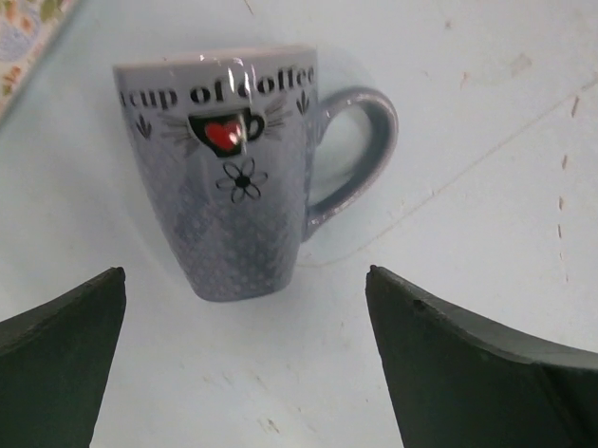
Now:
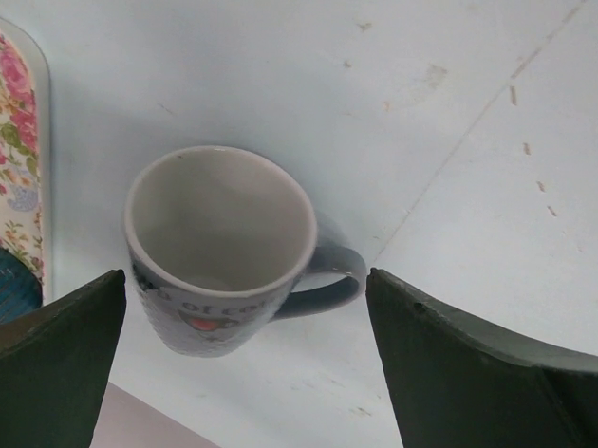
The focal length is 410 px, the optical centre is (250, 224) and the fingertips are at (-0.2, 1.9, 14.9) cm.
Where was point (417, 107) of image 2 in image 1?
[490, 88]
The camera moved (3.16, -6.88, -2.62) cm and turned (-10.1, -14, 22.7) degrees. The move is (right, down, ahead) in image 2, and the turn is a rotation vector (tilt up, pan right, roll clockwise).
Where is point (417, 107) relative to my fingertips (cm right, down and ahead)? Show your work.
Match in image 1: (490, 88)
Lens distortion: small
Corrected for the turn = (490, 88) rotated by (10.1, 14, -22.7) degrees = (569, -170)
Disparity in y = -170 - 107 = -277 px
Pixels from centre = -170 - 224 = -394 px
Depth = (focal length * move down - pixels from centre * move ahead) / disparity = (410 * (-6.88) - (-394) * (-2.62)) / (-277) = (-2820.8 - 1032.28) / (-277) = -3853.08 / (-277) = 13.9 cm
Right of the camera = (x - centre x) * depth / focal length = (417 - 250) * 13.9 / 410 = 5.7 cm
Down from the camera = (y - centre y) * depth / focal length = (107 - 224) * 13.9 / 410 = -4.0 cm
From the fingertips = (right, down, depth) - fingertips = (5.7, -4.0, 13.9) - (-0.2, 1.9, 14.9) = (5.9, -5.9, -1.0) cm
Between the fingers? no
